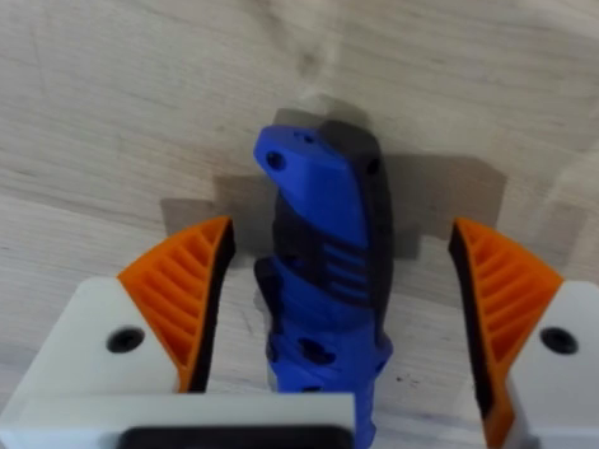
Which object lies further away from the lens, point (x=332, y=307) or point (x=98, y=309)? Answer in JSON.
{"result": "point (x=332, y=307)"}
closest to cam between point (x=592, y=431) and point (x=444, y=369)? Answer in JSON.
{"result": "point (x=592, y=431)"}
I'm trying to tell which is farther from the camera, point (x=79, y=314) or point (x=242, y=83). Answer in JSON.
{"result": "point (x=242, y=83)"}
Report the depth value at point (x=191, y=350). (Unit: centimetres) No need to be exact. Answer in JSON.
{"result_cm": 14}
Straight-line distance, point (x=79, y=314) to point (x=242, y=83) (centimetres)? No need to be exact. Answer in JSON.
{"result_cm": 10}
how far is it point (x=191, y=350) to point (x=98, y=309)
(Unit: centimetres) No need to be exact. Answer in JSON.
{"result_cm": 3}
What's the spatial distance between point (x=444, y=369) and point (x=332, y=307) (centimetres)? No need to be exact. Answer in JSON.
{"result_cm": 11}
